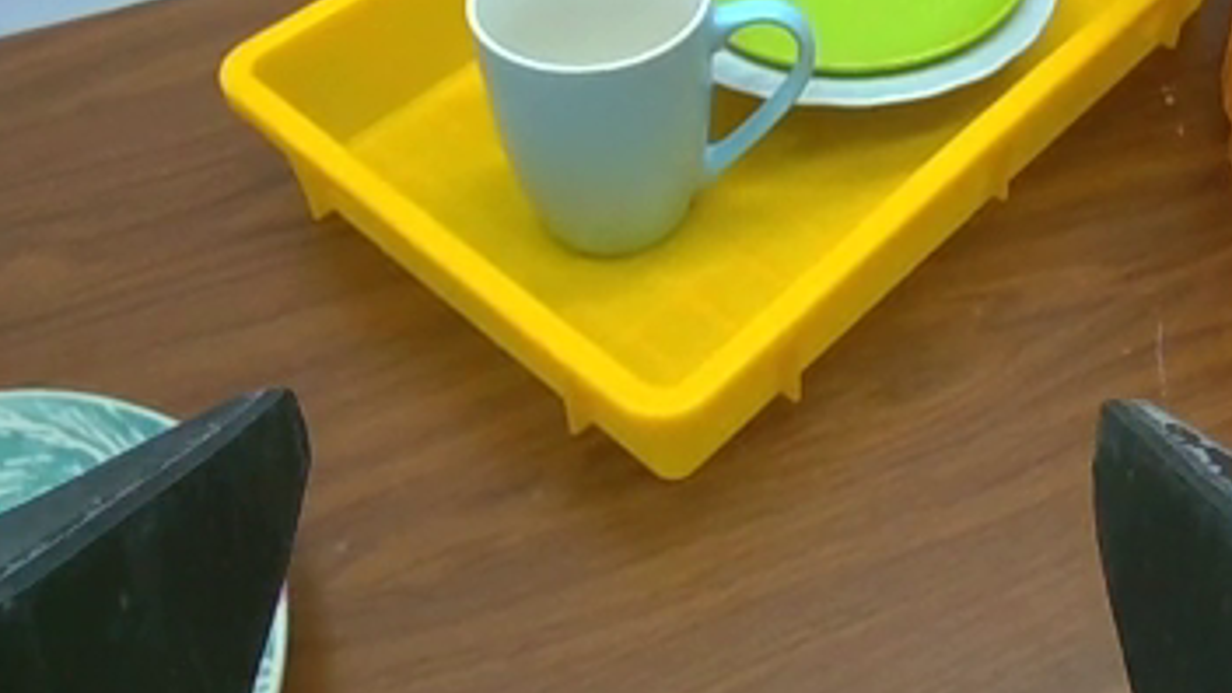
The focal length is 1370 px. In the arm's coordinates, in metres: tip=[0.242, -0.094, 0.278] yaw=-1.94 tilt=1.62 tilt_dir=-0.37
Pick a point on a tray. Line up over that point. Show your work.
Tray: pixel (782, 355)
Where the gripper would land: below the image
Error right in the image ~ 0.010 m
Error up in the image ~ 0.190 m
Image right, in the arm's axes = (cos(yaw), sin(yaw)) = (cos(-1.94), sin(-1.94)) = (-0.361, -0.933)
Image up, in the arm's axes = (-sin(yaw), cos(yaw)) = (0.933, -0.361)
Move = error right * image right + error up * image up = 0.010 * (-0.361, -0.933) + 0.190 * (0.933, -0.361) = (0.174, -0.078) m
New position = tip + move = (0.242, -0.094) + (0.174, -0.078) = (0.416, -0.172) m
Length of the move = sqrt(0.174**2 + (-0.078)**2) = 0.191 m
Lined up before moving (within 0.02 m)? 0.191 >= 0.02, so no
